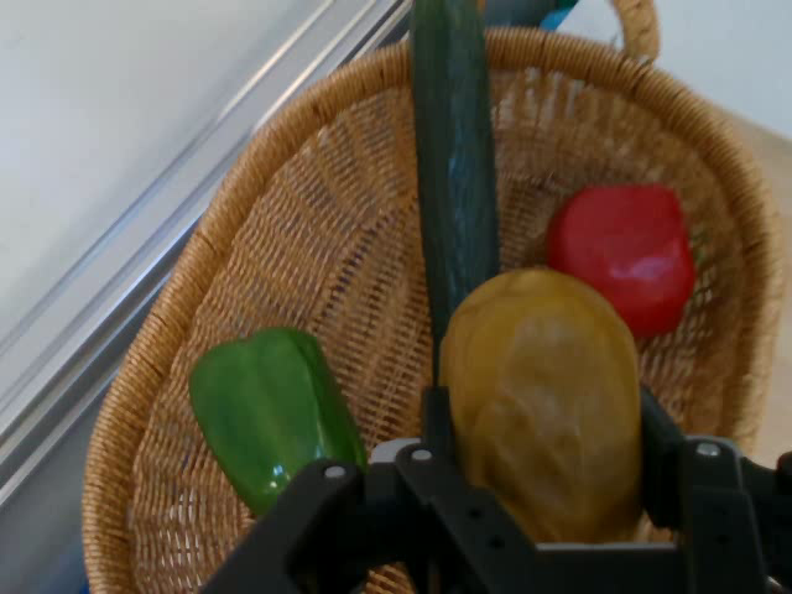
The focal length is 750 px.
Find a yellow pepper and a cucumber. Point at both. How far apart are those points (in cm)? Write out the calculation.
Yellow pepper: at (546, 402), depth ≈ 15.0 cm
Cucumber: at (456, 161), depth ≈ 35.2 cm
Offset across the image ≈ 8.5 cm
Depth offset = 35.2 - 15.0 = 20.2 cm
Distance = √(offset across the image² + depth offset²) = √(8.5² + 20.2²) = 21.9 cm
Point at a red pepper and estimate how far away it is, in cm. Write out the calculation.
Position in the image: (623, 253)
Edge pixels: (574, 197), (690, 295)
Apparent span = √((690 - 574)² + (295 - 197)²) = 152 px
Physical span ≈ 6.8 cm
Distance = focal length × physical span / apparent span = 750 × 6.8 / 152 = 33.6 cm
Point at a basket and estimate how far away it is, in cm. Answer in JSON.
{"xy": [161, 335], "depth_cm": 35.9}
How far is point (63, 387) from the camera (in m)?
0.45
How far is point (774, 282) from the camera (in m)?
0.30
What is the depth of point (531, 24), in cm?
48.5
